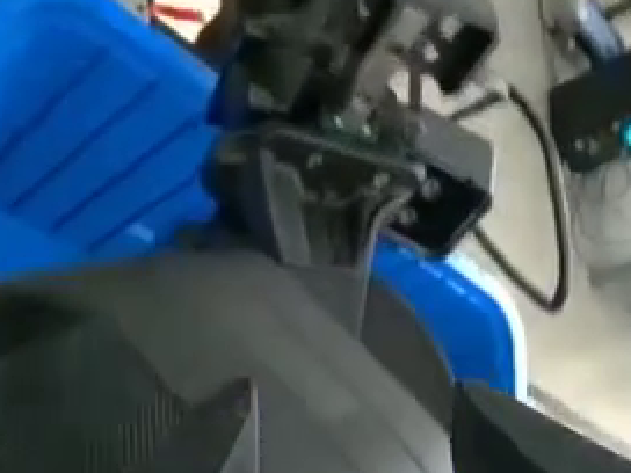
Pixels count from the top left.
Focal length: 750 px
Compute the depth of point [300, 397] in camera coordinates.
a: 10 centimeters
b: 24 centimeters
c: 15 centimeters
c: 15 centimeters
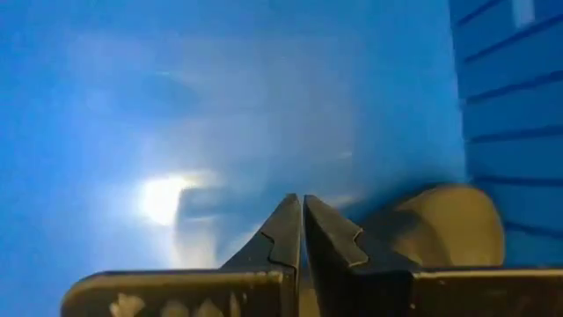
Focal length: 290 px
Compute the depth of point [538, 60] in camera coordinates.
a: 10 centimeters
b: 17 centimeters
b: 17 centimeters
